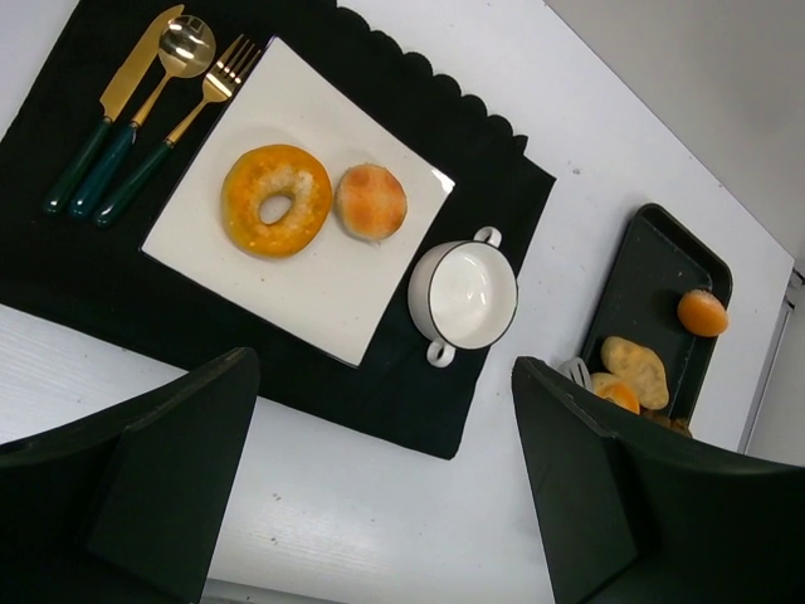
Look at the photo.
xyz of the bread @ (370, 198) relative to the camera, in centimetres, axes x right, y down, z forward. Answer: (-2.8, -9.4, 43.1)
